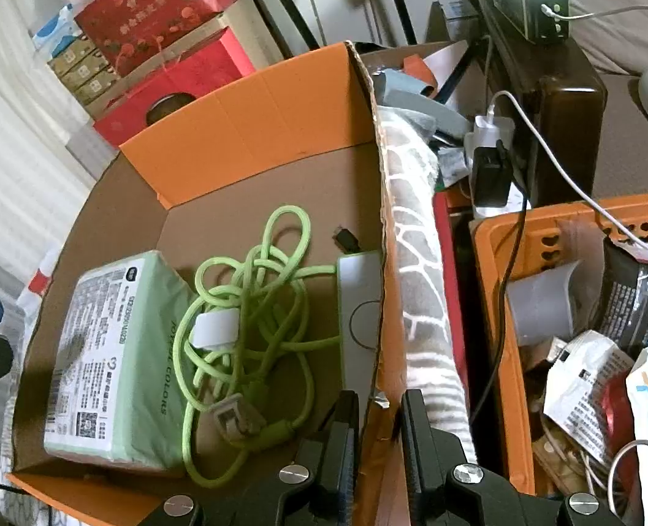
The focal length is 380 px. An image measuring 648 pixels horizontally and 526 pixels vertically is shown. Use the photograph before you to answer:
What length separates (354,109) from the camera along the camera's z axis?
289mm

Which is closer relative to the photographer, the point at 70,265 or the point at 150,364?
the point at 150,364

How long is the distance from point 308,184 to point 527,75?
27.1 centimetres

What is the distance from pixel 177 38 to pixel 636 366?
84.5 centimetres

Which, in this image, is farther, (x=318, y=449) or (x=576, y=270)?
(x=576, y=270)

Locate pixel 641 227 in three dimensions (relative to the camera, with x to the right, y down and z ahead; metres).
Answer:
(0.287, -0.043, 0.256)

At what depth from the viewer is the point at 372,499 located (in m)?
0.097

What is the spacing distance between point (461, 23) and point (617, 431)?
80.9cm

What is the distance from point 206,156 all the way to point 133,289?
0.166 m

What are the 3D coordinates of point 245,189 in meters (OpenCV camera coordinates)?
(-0.074, -0.069, 0.344)

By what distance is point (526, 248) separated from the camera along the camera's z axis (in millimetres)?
301

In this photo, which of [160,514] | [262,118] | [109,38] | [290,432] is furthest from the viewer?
[109,38]

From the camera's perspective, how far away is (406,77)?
62.0 centimetres

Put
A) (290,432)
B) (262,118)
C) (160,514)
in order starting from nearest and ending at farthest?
(160,514), (290,432), (262,118)

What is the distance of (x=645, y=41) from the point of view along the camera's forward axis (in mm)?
425

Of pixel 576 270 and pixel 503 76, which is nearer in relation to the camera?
pixel 576 270

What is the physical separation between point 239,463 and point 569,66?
482 millimetres

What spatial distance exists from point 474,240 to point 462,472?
0.253 metres

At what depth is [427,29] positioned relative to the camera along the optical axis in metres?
0.927

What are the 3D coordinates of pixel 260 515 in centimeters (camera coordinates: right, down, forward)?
(-1.5, 5.1, 6.4)

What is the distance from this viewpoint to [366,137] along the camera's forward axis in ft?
1.009

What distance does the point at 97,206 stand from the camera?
29.8 centimetres

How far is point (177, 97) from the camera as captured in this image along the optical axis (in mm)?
636
